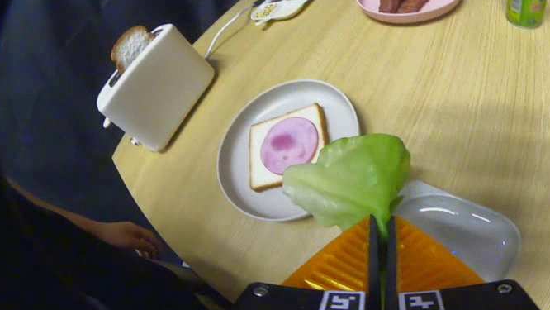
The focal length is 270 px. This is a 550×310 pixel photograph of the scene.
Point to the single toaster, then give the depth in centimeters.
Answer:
(155, 87), 45.1 centimeters

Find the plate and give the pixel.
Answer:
(234, 157)

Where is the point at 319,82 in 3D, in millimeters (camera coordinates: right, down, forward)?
(53, -105, 328)

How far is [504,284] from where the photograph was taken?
0.054m

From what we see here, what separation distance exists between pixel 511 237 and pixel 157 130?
1.825 ft

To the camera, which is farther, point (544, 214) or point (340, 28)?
point (340, 28)

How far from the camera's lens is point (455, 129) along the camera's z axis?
239 millimetres

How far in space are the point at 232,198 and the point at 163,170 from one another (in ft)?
0.837

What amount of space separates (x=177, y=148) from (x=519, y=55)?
0.599 meters

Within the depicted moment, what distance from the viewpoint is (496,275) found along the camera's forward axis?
157mm

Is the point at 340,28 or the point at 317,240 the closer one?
the point at 317,240

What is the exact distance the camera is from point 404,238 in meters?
0.112

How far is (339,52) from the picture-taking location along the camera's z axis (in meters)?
0.390

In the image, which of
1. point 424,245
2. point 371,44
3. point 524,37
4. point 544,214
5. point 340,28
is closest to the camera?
point 424,245

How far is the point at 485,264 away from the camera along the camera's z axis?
0.553ft

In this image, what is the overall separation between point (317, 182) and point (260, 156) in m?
0.183

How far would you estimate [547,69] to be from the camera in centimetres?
18.4

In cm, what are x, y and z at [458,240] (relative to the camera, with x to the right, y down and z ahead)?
(15.1, 9.8, 19.2)

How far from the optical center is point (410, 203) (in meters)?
0.235
